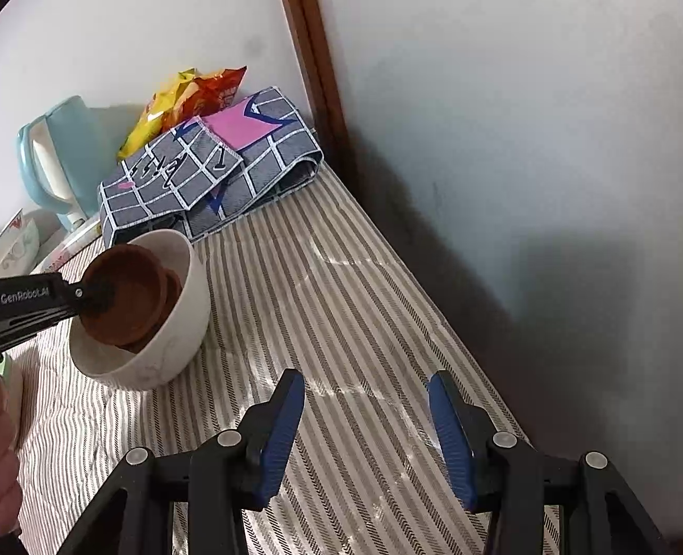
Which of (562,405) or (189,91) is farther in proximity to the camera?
(189,91)

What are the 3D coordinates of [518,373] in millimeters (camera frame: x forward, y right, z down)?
(353, 226, 121)

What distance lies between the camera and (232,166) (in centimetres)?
30.5

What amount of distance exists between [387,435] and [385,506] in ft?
0.131

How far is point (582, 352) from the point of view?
226 mm

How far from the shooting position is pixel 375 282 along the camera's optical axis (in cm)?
22.5

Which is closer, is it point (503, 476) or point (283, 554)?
point (503, 476)

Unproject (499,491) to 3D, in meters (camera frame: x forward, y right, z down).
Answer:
(0.056, 0.036, 0.050)

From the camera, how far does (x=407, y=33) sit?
0.260 m

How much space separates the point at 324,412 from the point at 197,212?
0.799 feet

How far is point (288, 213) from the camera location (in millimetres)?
294

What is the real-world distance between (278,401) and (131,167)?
38.7 centimetres

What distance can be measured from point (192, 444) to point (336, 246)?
180 mm

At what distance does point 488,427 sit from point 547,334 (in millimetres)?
258

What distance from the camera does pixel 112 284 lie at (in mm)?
186

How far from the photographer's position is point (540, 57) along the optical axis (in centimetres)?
14.5

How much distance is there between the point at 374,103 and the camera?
0.423 meters

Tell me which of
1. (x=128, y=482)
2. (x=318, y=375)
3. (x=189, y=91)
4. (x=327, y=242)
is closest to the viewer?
(x=128, y=482)

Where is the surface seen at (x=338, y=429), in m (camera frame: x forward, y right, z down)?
(0.164, -0.002, 0.083)

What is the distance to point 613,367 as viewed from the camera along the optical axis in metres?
0.188

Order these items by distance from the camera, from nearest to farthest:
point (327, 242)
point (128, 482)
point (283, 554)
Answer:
point (128, 482) < point (283, 554) < point (327, 242)

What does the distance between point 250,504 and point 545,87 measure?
261 millimetres

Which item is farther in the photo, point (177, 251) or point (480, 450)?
point (177, 251)
